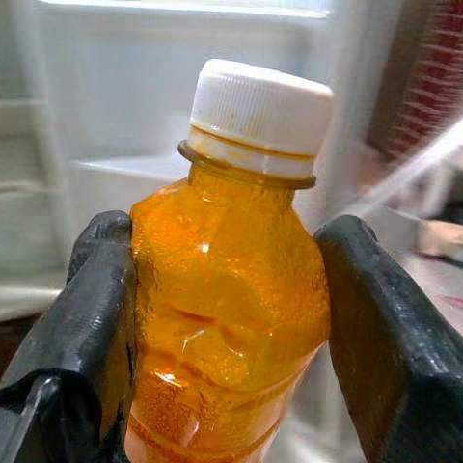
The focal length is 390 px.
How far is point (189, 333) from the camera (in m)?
0.080
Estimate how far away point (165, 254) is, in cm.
7.8
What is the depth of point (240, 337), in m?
0.078
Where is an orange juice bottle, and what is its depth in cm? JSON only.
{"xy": [227, 308], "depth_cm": 7.7}
